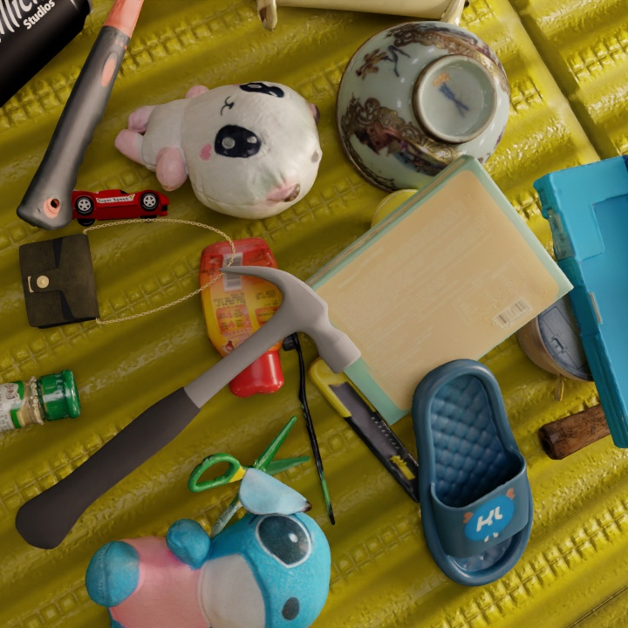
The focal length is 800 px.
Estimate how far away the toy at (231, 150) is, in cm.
68.8
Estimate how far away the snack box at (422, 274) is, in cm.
67.8
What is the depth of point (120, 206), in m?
0.679
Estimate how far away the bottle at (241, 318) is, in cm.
69.2
